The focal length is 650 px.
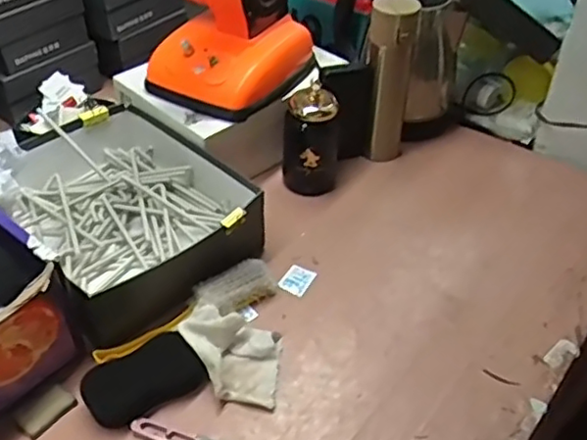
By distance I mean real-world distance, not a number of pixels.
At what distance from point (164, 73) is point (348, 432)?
54.1 centimetres

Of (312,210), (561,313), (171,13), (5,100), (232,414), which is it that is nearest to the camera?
(232,414)

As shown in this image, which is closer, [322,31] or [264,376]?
[264,376]

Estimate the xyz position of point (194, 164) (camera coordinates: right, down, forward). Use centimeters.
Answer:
(-13.6, -7.6, 88.1)

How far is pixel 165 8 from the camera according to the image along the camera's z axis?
1.134 metres

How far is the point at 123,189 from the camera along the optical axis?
867 mm

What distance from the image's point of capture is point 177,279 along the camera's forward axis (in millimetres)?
746

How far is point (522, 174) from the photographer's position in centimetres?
96.4

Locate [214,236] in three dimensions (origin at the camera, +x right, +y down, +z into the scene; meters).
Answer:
(-0.092, 0.019, 0.742)

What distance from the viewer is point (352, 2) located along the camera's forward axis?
103.8cm

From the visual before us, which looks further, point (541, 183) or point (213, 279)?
point (541, 183)

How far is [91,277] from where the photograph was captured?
2.631ft

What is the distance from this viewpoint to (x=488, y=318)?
2.528 feet

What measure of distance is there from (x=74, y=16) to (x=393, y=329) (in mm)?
709

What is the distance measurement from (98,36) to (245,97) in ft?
1.162

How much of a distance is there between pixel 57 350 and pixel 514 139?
0.738m

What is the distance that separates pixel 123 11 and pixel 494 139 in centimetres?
63.5

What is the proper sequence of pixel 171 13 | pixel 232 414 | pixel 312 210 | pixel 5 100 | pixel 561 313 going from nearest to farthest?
pixel 232 414 < pixel 561 313 < pixel 312 210 < pixel 5 100 < pixel 171 13

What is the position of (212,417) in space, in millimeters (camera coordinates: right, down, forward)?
(-86, 209, 670)

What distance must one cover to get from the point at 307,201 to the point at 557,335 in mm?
368

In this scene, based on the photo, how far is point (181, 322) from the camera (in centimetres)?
70.6

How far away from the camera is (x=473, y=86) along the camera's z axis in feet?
3.478

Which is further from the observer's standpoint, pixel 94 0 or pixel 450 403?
pixel 94 0
